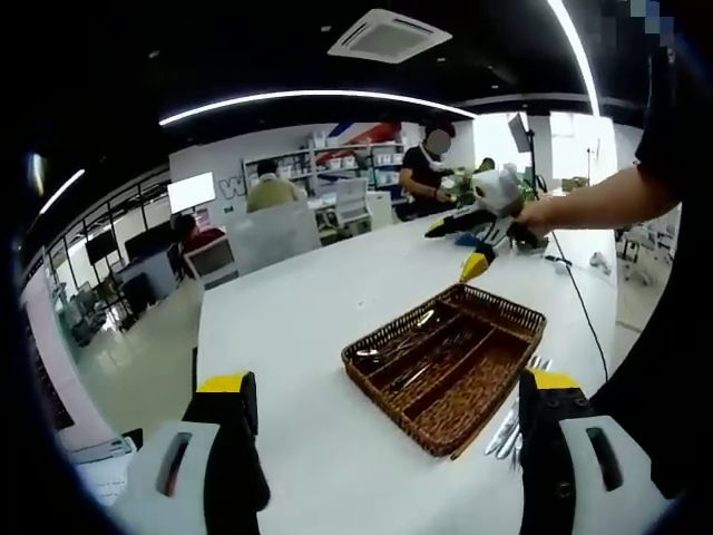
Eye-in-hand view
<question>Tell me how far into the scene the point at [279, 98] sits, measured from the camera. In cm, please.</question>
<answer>333.3</answer>
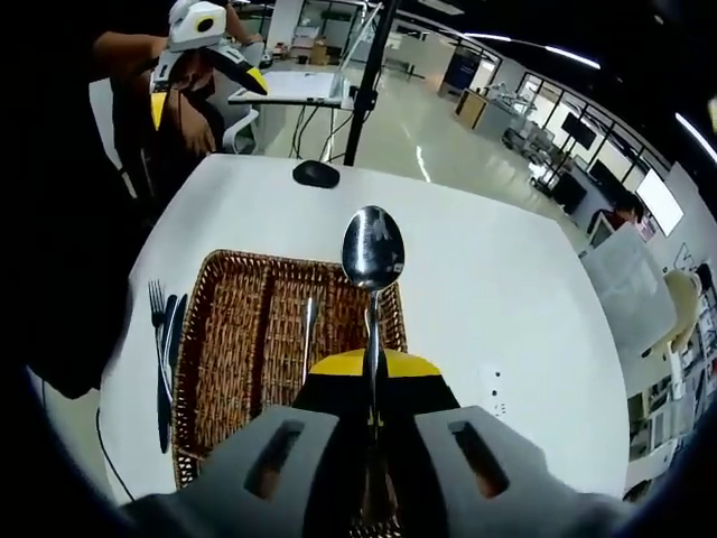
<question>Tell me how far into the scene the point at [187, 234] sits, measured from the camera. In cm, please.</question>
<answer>31.5</answer>
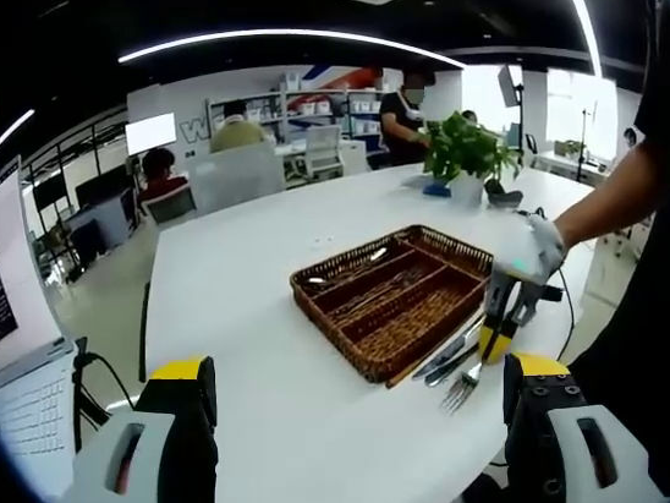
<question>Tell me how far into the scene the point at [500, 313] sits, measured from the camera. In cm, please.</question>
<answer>28.5</answer>
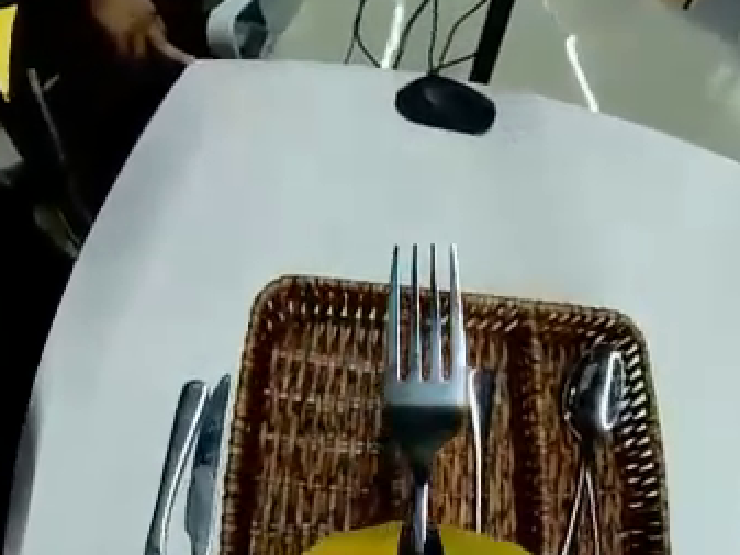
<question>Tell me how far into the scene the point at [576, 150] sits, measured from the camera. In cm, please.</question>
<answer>45.8</answer>
